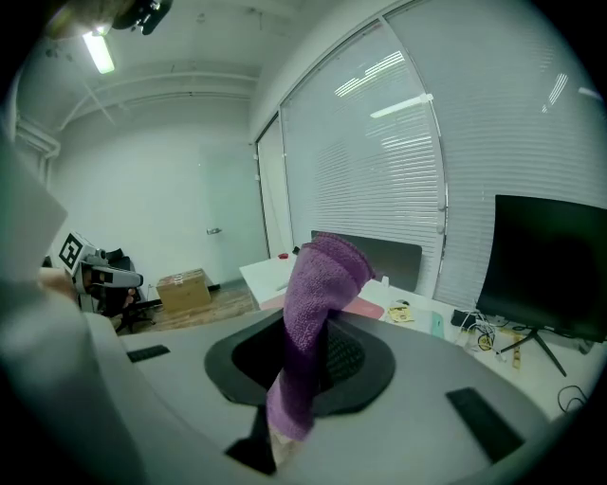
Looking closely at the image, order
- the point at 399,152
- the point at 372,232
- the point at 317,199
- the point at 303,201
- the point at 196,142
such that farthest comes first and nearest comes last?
the point at 196,142
the point at 303,201
the point at 317,199
the point at 372,232
the point at 399,152

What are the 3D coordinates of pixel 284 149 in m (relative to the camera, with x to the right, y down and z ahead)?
(-0.222, -0.931, 1.327)

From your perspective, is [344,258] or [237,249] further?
[237,249]

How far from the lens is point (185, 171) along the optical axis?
5.396ft

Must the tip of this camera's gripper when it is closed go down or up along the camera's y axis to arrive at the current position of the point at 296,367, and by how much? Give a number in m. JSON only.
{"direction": "down", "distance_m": 0.040}

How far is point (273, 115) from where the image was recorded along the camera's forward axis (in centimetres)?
133.5

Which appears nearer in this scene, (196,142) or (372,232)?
(372,232)

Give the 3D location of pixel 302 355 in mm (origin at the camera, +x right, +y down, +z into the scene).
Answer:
(-3, 81, 84)

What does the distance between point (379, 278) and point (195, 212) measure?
7.908 feet

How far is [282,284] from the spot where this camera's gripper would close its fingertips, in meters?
0.752

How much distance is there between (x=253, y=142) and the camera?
77.08 inches

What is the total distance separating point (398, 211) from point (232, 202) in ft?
7.177

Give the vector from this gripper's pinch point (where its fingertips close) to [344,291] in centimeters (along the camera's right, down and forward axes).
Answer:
(3.5, -1.7, -1.0)

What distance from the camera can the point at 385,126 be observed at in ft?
1.785

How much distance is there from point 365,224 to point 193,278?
7.208 feet

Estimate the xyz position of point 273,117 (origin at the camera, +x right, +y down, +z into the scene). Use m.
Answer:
(-0.381, -1.451, 1.389)

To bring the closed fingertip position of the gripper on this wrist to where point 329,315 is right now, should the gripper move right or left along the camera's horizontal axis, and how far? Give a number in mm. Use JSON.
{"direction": "right", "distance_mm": 23}

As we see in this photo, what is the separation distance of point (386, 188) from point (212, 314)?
224.4 cm

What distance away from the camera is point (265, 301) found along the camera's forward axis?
672 millimetres

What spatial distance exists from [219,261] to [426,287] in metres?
2.514

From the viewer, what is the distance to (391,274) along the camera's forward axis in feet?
2.158

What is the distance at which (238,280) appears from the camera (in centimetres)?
228.8

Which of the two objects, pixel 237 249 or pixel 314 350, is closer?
pixel 314 350

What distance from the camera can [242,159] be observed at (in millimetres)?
2006

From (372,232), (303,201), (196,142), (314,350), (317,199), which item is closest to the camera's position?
(314,350)

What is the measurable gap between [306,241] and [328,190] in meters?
0.513

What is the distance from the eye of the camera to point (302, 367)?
0.274ft
